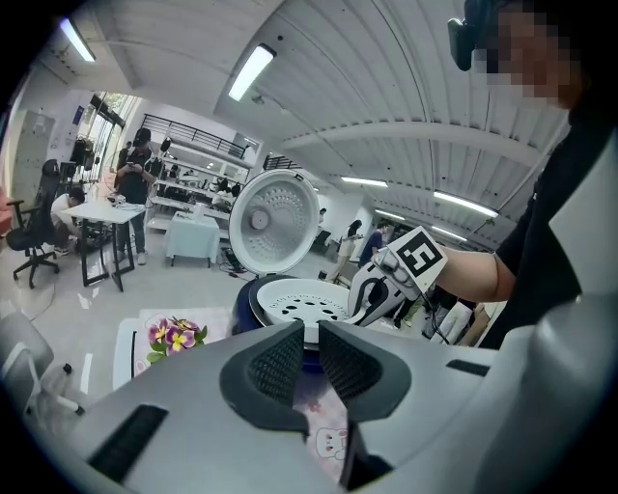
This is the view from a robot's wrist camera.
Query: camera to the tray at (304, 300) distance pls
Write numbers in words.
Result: one foot
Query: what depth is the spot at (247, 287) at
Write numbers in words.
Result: one foot
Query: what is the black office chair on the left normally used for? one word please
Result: sitting
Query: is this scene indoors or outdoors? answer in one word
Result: indoors
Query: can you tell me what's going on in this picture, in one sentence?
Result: a fisheye view past a gripper's dark jaws shows an open rice cooker with a white perforated insert, next to some purple and yellow flowers, while a person in dark clothes holds another device with a square marker on it and other people are around the room behind.
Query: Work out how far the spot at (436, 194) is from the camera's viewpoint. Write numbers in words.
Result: seven feet
